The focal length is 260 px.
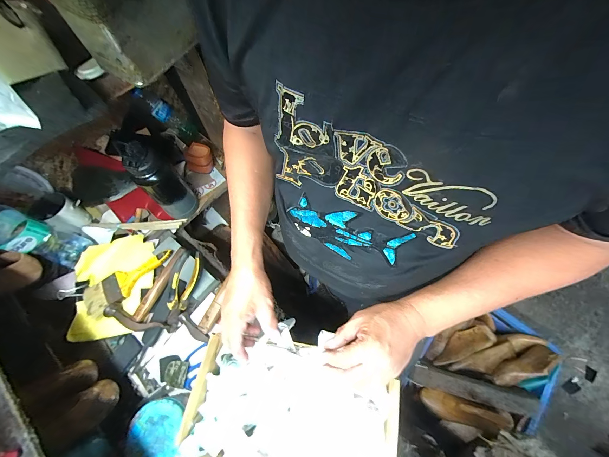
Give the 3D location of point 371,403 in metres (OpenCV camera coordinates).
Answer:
(0.107, 0.279, 0.412)

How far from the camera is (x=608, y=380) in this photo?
1.017 meters

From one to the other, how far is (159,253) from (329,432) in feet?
1.684

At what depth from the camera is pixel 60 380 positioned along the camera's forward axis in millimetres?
422

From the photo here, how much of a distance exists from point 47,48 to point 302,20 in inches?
20.30

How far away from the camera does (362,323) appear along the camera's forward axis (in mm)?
352

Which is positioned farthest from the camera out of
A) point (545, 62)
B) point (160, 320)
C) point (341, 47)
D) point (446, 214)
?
point (160, 320)

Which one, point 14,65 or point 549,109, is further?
point 14,65

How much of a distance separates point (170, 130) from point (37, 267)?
19.17 inches

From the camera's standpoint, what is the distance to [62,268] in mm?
643

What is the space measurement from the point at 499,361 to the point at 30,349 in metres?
1.244

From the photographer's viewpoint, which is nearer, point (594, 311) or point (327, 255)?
point (327, 255)

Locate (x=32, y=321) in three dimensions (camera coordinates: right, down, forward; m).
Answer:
(-0.560, 0.190, 0.532)

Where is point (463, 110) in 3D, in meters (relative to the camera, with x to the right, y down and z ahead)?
(0.105, -0.078, 0.170)

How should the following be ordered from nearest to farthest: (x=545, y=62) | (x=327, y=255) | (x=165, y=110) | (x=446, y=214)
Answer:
(x=545, y=62)
(x=446, y=214)
(x=327, y=255)
(x=165, y=110)

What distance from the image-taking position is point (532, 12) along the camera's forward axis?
12.8 centimetres

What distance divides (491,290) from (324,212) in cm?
22.9

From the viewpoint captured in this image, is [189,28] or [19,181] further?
[19,181]

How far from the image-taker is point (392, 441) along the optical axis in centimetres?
37.3

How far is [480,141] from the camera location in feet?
0.578

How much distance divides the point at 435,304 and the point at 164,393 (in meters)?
0.535

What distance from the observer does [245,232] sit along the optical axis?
398mm

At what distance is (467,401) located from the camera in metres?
0.784
